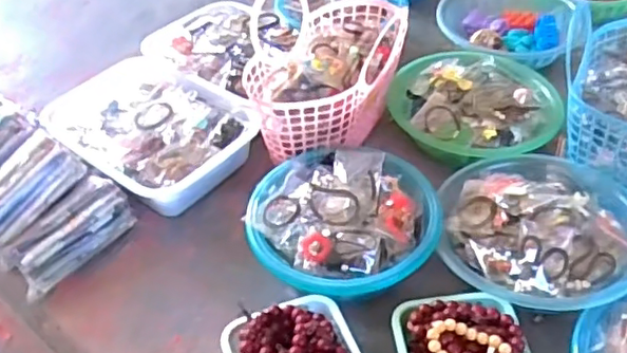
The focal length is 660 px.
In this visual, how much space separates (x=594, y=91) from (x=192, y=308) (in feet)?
1.849

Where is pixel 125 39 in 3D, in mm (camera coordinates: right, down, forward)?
(-336, -244, 1170)

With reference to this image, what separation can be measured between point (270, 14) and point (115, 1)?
0.390 metres

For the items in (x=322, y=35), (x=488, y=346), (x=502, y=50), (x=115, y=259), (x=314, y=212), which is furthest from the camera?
(x=502, y=50)

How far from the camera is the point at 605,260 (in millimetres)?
717

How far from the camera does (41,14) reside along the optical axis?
1301mm

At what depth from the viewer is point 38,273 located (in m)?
0.783

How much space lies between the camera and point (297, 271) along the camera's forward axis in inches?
28.26

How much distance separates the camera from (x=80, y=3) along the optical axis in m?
1.288

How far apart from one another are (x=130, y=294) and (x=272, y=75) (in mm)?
333

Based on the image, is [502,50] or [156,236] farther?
[502,50]

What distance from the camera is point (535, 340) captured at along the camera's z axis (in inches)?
28.91

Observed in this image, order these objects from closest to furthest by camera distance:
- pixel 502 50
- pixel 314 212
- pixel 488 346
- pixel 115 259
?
pixel 488 346
pixel 314 212
pixel 115 259
pixel 502 50

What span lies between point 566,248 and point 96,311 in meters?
0.544

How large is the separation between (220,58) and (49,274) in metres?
0.407

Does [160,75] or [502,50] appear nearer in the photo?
[160,75]

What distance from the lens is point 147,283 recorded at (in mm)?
812

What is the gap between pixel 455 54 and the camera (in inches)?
39.31

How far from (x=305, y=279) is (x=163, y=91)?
39.8 centimetres

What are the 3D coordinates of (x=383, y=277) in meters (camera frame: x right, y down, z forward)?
(0.076, 0.109, 0.711)

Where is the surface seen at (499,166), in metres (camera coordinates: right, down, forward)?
(0.235, -0.013, 0.827)

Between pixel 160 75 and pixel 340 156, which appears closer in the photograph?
pixel 340 156

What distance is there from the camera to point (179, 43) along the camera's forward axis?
105.2 cm
